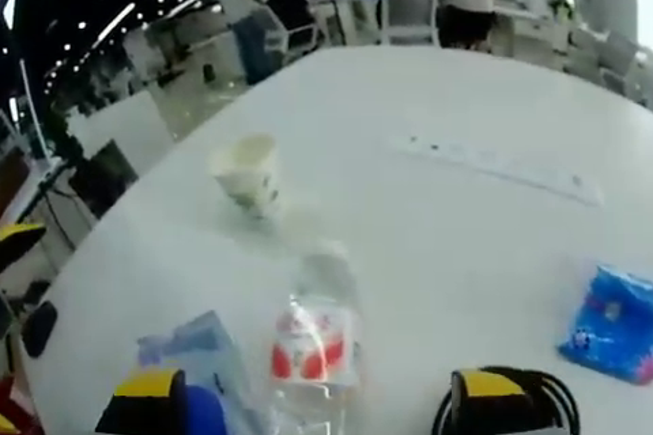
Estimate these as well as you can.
Q1. I'm about to grab the cup at (x=245, y=169). How wide is it in inches?
A1. I'd put it at 2.2 inches.

Q2. Can you tell how far the cup at (x=245, y=169) is from the camera in inches?
A2. It's roughly 9.6 inches from the lens.

